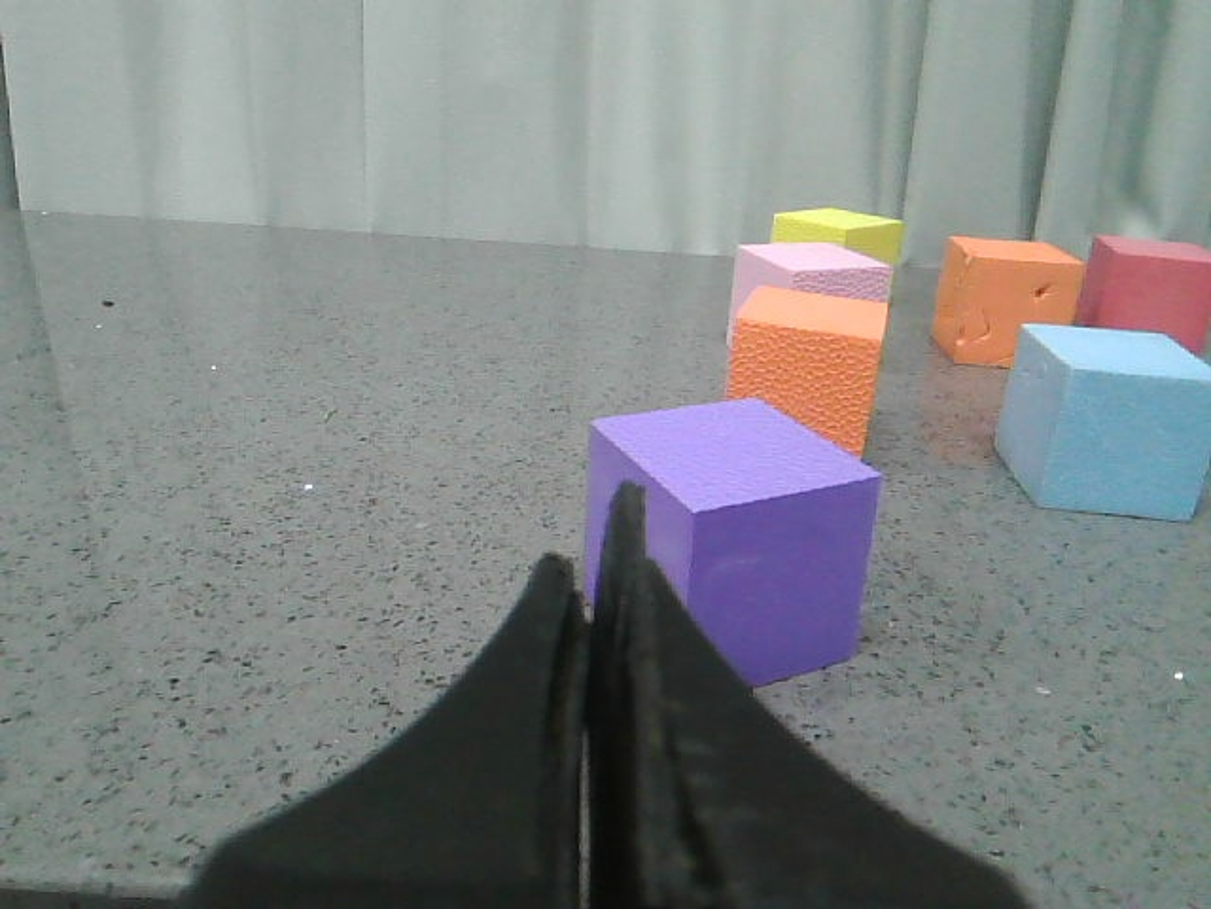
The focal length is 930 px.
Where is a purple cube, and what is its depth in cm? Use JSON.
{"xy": [742, 531], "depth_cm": 23.2}
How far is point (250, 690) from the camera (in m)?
0.243
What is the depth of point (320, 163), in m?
0.754
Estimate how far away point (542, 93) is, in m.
0.728
